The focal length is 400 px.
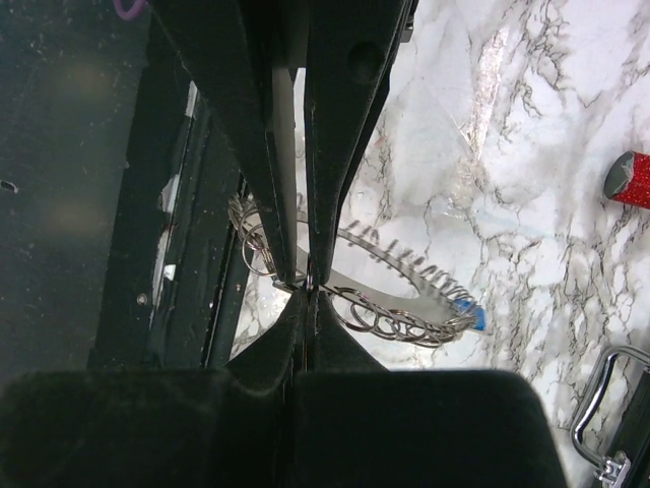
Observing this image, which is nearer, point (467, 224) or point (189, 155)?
point (467, 224)

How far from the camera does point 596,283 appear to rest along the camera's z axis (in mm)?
337

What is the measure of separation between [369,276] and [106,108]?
1.034 feet

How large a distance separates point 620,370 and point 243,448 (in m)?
0.40

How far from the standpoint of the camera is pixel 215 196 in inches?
15.44

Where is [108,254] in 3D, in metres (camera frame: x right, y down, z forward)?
(-0.230, 0.009, 0.415)

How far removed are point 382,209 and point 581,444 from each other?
26.3 cm

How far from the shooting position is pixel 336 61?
0.279 feet

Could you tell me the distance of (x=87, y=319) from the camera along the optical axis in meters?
0.42

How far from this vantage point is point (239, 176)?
388mm

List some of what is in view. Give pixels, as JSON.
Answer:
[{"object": "blue tag", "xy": [479, 319]}]

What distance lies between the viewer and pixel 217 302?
40.3 centimetres

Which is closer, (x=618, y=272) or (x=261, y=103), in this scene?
(x=261, y=103)

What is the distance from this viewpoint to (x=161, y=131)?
0.39m

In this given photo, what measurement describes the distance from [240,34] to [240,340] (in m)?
0.35

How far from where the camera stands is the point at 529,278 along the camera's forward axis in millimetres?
346

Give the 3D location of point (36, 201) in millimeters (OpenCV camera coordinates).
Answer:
(-315, -48, 426)

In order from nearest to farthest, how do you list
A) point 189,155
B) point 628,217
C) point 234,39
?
1. point 234,39
2. point 628,217
3. point 189,155
